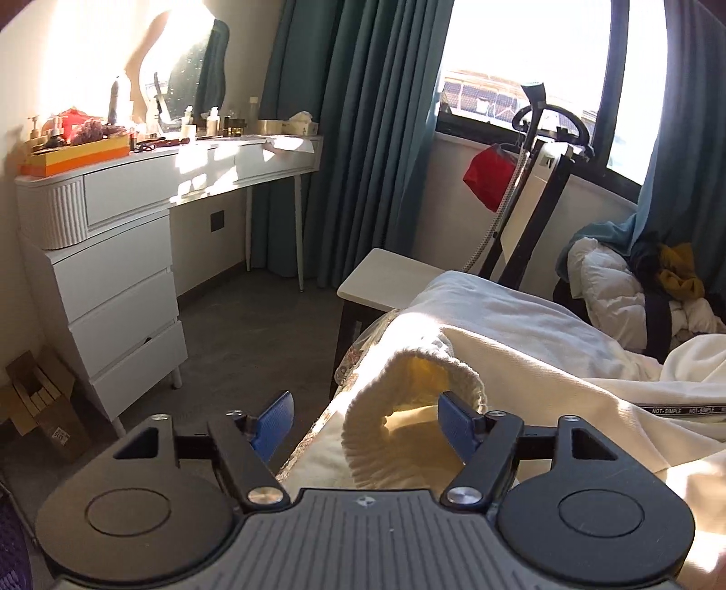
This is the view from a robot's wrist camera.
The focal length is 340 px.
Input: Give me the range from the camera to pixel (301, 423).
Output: Approximately 41.2 in
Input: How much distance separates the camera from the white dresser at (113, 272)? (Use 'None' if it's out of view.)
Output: Approximately 23.8 in
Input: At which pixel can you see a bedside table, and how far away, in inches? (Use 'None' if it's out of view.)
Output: (390, 277), 41.6 in
